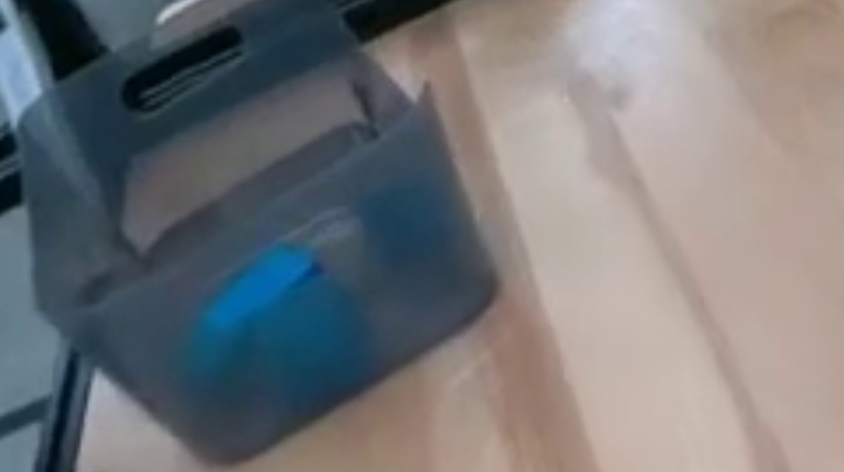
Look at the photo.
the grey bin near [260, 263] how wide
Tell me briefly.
Edge to edge, the grey bin near [260, 263] spans 0.128 metres.
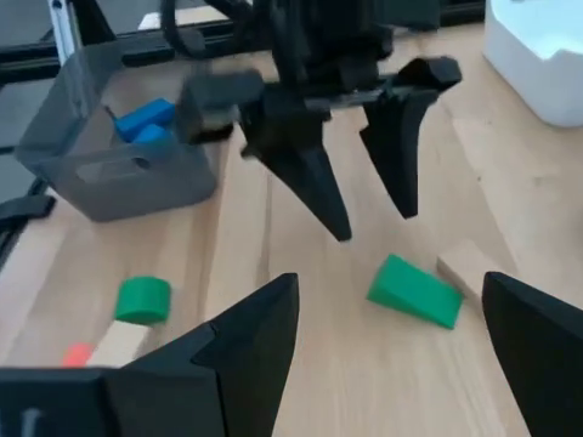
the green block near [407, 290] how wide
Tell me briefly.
Edge to edge, the green block near [407, 290] spans 0.030 metres.
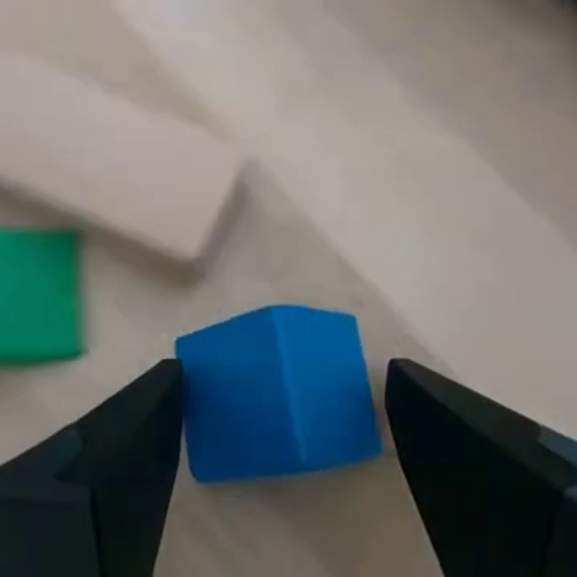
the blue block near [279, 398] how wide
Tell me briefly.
Edge to edge, the blue block near [279, 398] spans 0.034 metres.
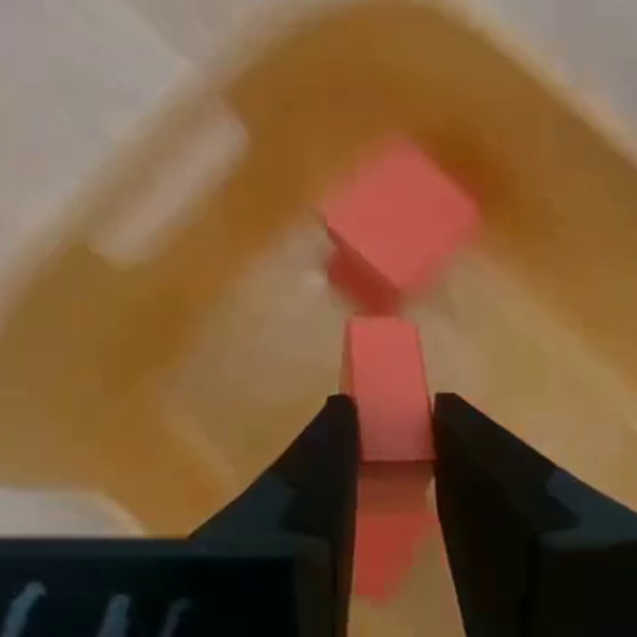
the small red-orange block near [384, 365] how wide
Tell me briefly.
Edge to edge, the small red-orange block near [384, 365] spans 0.016 metres.
